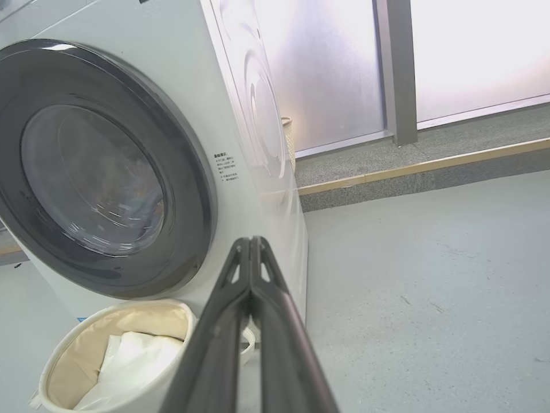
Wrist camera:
[INFO] camera-to-grey post located at (398, 69) distance: 1170 millimetres
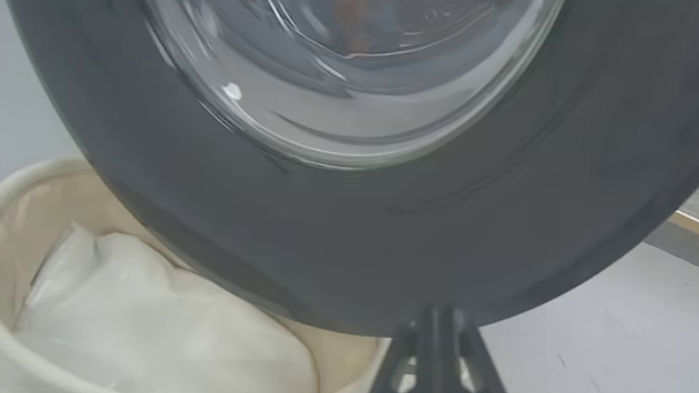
[INFO] camera-to-point (648, 332) distance: 990 millimetres
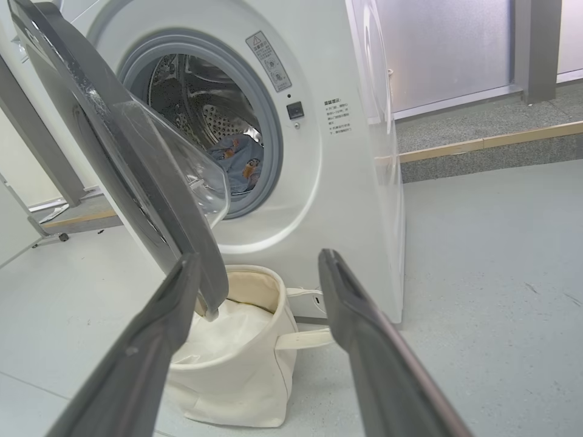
[INFO] camera-to-point (8, 89) distance: 1529 millimetres
